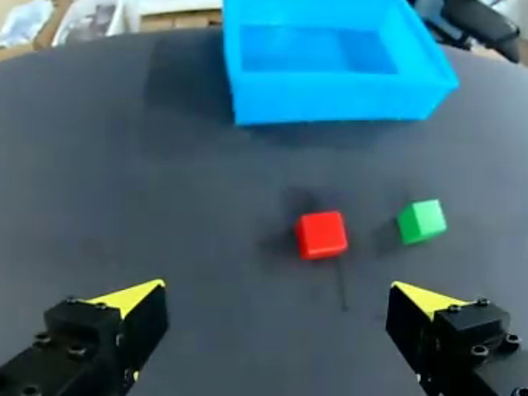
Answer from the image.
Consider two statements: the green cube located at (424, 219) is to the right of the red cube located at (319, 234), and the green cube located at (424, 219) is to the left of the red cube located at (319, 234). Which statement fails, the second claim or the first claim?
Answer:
the second claim
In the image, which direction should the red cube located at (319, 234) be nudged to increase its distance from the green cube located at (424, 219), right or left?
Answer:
left
